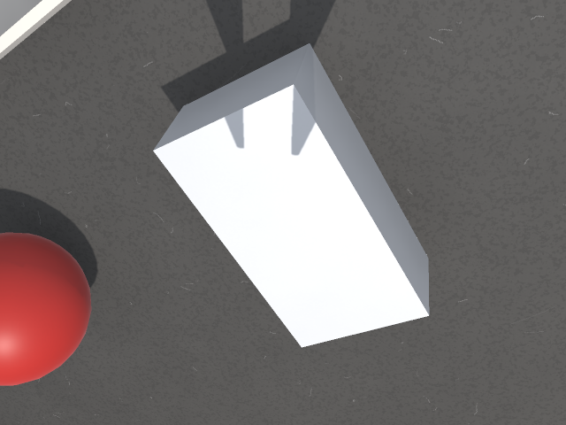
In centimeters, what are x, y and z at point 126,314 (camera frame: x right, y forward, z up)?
(-8.0, 30.9, -5.2)

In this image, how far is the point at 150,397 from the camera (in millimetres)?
350

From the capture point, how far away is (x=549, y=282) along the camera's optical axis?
0.247m

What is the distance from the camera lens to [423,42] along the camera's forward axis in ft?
0.648

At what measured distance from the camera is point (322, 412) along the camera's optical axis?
0.328 m

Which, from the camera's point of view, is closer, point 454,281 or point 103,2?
point 103,2

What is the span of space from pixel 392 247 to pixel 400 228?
0.018 metres

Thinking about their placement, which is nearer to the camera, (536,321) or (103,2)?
(103,2)

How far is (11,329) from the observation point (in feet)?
0.778

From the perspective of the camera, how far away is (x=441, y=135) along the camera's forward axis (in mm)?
216

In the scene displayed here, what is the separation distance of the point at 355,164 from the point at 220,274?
0.101 m

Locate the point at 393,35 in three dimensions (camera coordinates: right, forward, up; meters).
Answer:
(0.036, 0.198, 0.058)

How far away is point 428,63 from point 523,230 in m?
0.079

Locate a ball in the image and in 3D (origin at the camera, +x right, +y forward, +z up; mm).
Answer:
(8, 309), at (-108, 237, -38)

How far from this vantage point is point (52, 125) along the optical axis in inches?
9.65

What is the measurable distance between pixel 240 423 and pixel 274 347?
7.4 cm

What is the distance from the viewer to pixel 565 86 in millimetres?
198

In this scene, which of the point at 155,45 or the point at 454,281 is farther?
the point at 454,281

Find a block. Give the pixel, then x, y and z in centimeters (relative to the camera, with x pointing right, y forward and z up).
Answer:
(299, 201), at (0.6, 20.4, 0.4)
